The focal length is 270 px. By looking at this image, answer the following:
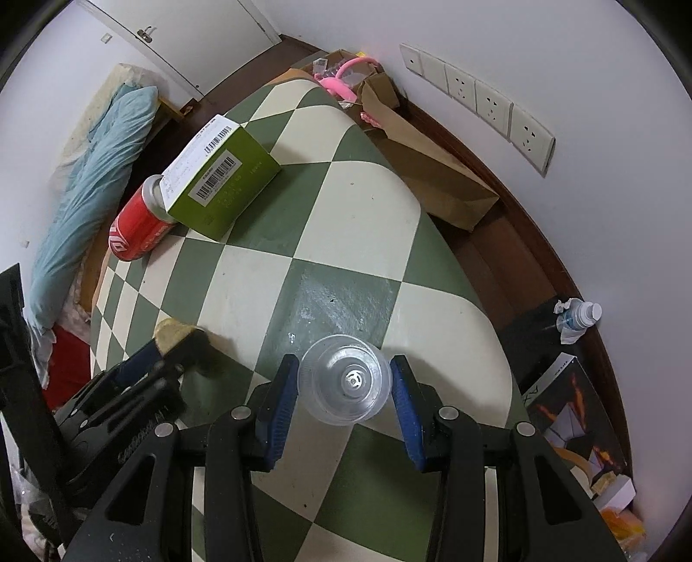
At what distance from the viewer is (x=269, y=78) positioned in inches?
49.16

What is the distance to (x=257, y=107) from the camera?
272 mm

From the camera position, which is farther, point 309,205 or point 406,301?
point 309,205

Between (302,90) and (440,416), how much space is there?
1.091 ft

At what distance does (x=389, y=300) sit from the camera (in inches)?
5.74

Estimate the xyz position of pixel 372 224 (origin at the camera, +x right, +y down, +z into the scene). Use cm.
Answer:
(1.8, -4.3, 16.2)

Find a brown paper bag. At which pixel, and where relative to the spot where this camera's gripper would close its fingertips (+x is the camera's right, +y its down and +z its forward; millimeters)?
(427,172), offset (149, -253, 299)

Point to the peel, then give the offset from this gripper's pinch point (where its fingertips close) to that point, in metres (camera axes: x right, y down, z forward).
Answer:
(172, 331), offset (-0.133, -0.007, 0.046)

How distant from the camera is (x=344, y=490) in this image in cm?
12.5

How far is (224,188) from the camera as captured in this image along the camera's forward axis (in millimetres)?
183

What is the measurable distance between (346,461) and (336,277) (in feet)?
0.358

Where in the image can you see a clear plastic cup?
(344, 379)

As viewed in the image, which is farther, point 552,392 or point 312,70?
point 312,70

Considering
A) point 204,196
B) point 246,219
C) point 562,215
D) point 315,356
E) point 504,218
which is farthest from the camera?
point 504,218

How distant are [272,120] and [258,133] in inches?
0.85

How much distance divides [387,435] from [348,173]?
17.2cm

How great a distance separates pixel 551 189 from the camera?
13.02 inches

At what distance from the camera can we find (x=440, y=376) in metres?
0.125

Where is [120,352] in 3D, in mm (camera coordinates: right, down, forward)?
(-304, 79, 263)

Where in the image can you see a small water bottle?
[578,317]

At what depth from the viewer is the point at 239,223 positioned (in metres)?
0.212
